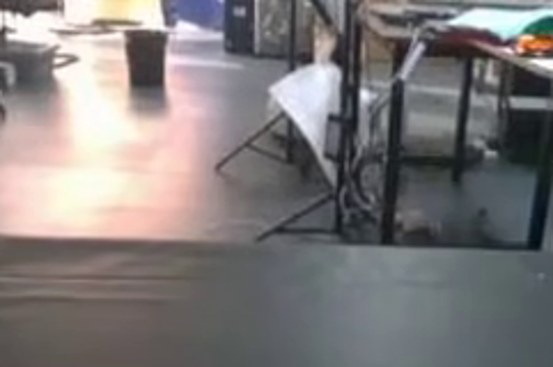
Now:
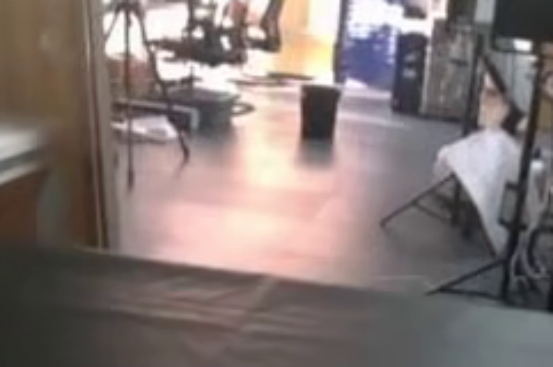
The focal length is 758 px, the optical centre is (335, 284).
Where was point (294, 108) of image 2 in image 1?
[120, 56]
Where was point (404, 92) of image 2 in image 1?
[236, 32]
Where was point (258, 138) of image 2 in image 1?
[83, 90]
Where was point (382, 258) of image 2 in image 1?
[218, 203]
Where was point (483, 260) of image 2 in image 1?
[318, 196]
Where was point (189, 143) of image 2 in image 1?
[5, 101]
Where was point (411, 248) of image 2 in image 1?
[248, 191]
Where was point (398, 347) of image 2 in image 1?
[123, 294]
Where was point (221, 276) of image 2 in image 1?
out of view
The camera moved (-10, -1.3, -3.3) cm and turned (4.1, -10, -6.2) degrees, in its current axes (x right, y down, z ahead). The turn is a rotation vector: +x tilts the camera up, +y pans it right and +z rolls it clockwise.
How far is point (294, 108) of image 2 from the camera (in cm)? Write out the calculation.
Match in image 1: (120, 56)
Lens distortion: small
Corrected for the turn = (120, 56) rotated by (-4.1, 10, 6.2) degrees = (281, 106)
Disparity in x = 281 - 294 = -13 px
Pixels from centre = 281 - 335 = -54 px
Depth = (focal length * move right - pixels from centre * move ahead) / disparity = (758 * (-10) - (-54) * (-3.3)) / (-13) = (-7580 - 178.2) / (-13) = -7758.2 / (-13) = 596.8 cm
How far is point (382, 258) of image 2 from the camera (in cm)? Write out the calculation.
Match in image 1: (218, 203)
Lens distortion: small
Corrected for the turn = (218, 203) rotated by (-4.1, 10, 6.2) degrees = (358, 253)
Disparity in x = 358 - 382 = -24 px
Pixels from centre = 358 - 335 = 23 px
Depth = (focal length * move right - pixels from centre * move ahead) / disparity = (758 * (-10) - 23 * (-3.3)) / (-24) = (-7580 - (-75.9)) / (-24) = -7504.1 / (-24) = 312.7 cm
